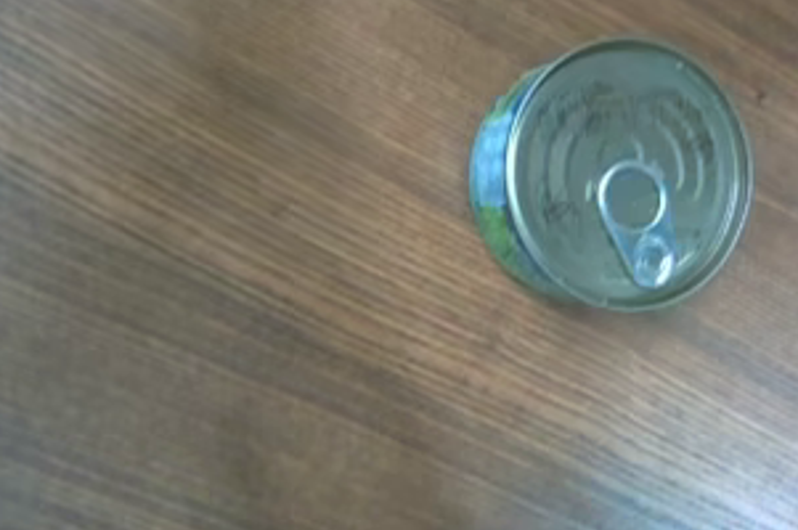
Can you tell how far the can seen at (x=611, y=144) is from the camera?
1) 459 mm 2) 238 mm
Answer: 2
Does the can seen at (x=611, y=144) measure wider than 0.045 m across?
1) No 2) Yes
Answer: 2
